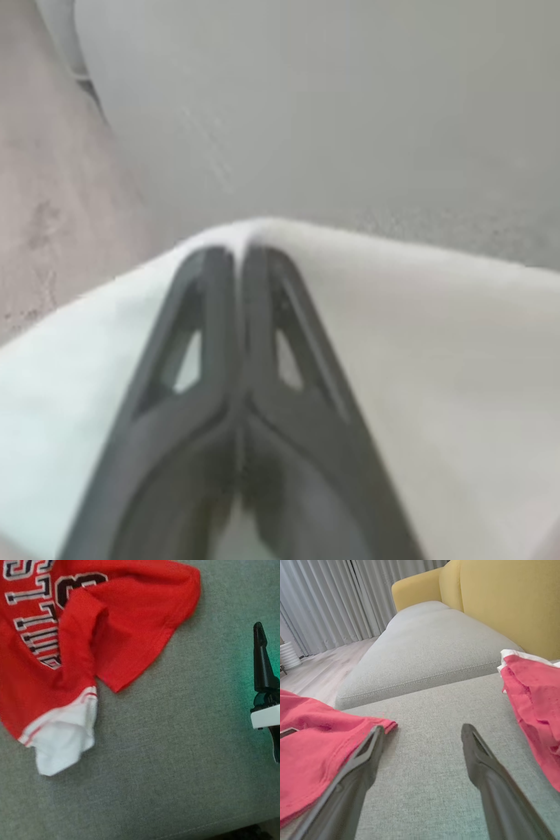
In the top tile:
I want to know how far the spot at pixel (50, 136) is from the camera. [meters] Around 1.584 meters.
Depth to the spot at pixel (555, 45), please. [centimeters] Somewhere near 54.6 centimeters.
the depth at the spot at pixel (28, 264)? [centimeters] Maybe 123.4 centimeters.
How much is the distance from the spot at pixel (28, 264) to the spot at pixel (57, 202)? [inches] It comes to 6.5 inches.
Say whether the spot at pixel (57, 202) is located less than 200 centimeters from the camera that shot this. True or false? True.
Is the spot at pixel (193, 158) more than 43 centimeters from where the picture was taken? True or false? True.
